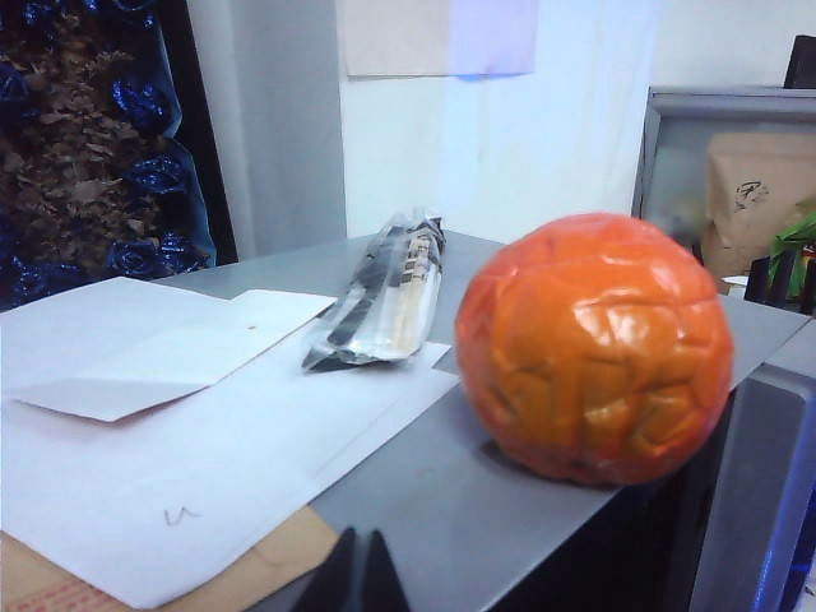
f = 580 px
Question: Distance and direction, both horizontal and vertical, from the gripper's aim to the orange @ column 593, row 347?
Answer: Right 50 millimetres, then up 5 millimetres

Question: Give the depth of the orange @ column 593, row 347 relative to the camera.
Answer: ~136 millimetres

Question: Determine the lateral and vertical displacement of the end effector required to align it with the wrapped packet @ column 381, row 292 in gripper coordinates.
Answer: Left 12 millimetres, then down 58 millimetres

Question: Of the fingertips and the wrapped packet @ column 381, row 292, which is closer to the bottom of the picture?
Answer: The fingertips

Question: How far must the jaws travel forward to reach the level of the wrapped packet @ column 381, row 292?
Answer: ~199 millimetres

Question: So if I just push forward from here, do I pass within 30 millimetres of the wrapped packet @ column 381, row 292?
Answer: No

